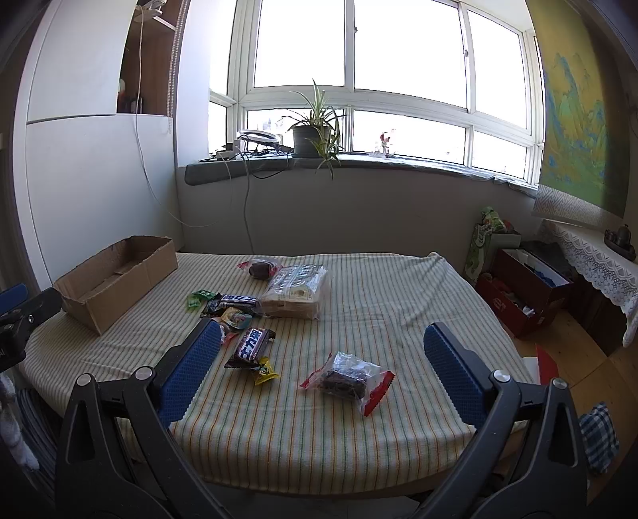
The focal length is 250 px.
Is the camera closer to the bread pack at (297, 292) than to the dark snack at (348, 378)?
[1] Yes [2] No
[2] No
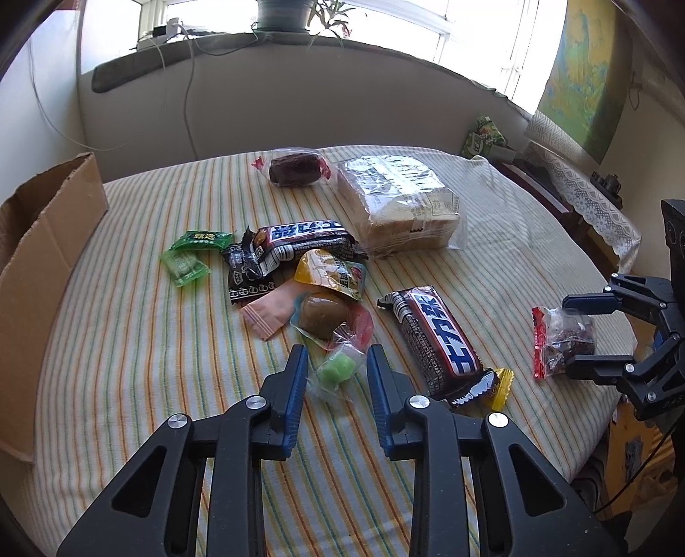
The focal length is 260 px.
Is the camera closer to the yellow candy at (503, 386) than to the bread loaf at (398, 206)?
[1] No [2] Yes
[2] Yes
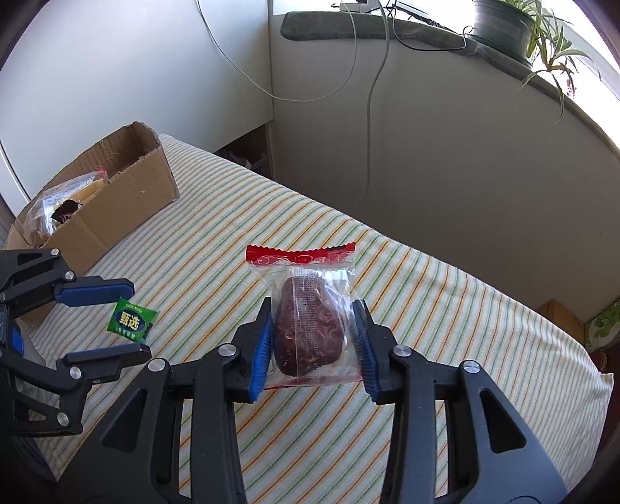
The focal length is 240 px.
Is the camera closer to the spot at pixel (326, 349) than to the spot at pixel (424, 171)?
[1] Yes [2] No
[1] Yes
